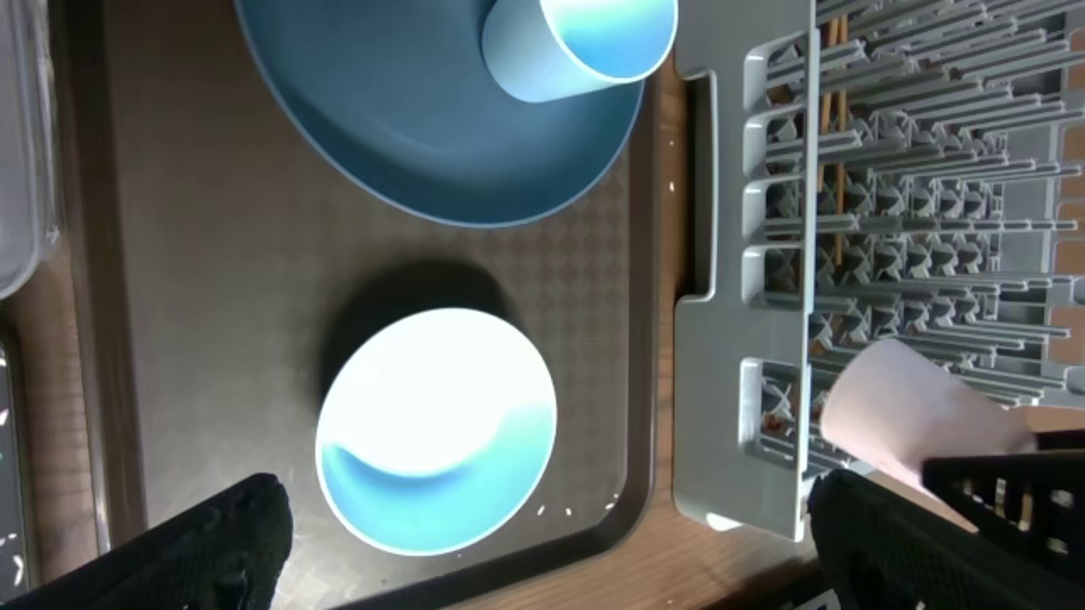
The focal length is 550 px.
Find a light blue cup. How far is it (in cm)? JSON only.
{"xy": [438, 415], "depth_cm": 30.3}
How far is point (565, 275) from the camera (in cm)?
34.5
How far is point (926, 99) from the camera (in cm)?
48.8
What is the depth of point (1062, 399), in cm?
57.5
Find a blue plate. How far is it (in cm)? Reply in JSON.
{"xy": [477, 158], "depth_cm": 30.2}
